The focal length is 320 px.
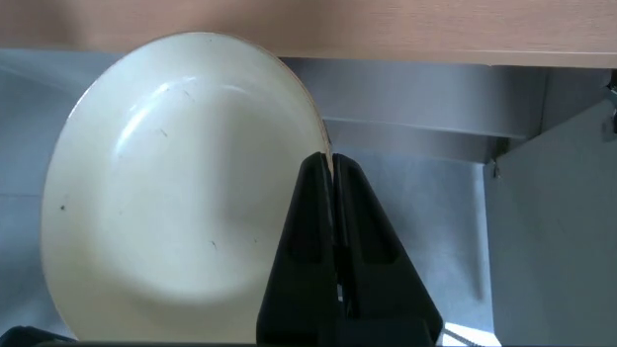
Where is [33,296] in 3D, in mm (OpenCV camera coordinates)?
(-483, 215, 559)

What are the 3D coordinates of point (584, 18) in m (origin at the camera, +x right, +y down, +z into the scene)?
(0.151, -0.085, 0.177)

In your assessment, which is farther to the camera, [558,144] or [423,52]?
[558,144]

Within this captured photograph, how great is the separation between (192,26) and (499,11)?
0.703ft

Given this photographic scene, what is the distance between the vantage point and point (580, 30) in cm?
17.7

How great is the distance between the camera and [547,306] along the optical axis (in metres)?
0.419

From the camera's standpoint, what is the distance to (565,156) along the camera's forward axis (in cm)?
37.0

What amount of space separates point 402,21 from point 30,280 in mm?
695

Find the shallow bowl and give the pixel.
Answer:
(183,194)

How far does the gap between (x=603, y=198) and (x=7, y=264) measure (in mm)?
785

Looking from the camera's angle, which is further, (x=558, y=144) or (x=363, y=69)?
(x=363, y=69)

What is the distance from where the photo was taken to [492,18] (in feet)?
0.623

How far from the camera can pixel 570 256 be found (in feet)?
1.171

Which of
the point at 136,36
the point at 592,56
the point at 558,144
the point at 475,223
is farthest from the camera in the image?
the point at 475,223

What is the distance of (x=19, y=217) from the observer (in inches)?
20.25

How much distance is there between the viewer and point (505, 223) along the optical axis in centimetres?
59.1

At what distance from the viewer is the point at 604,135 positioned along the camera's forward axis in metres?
0.300

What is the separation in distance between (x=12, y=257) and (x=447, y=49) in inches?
26.57
